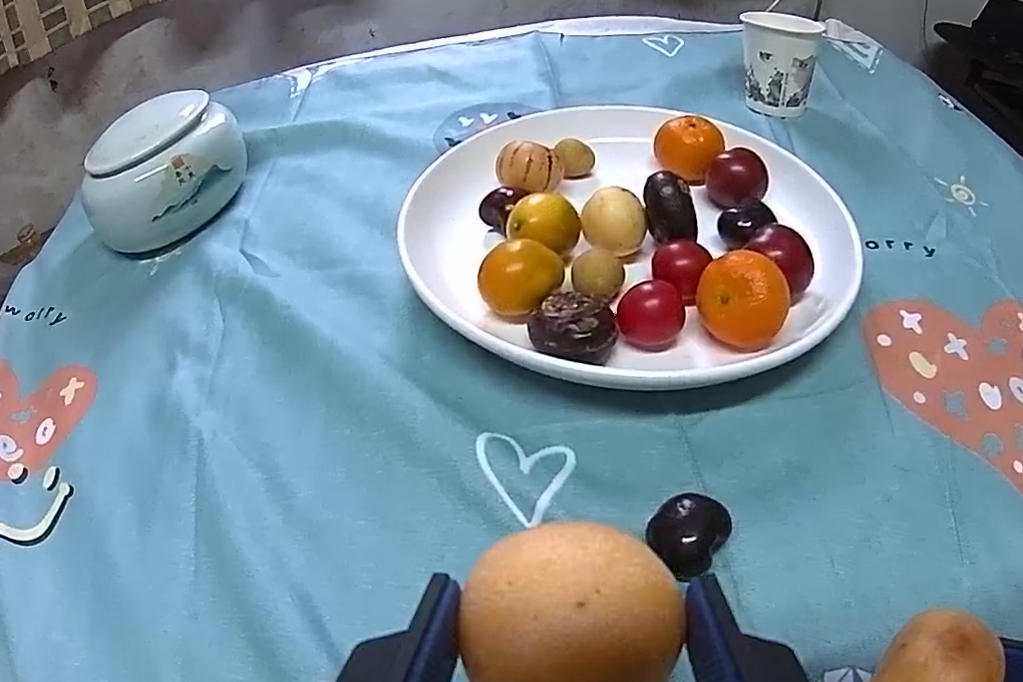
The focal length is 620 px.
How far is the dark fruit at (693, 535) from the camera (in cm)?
22.9
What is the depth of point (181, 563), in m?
0.230
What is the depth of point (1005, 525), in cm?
24.1
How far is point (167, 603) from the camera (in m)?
0.219
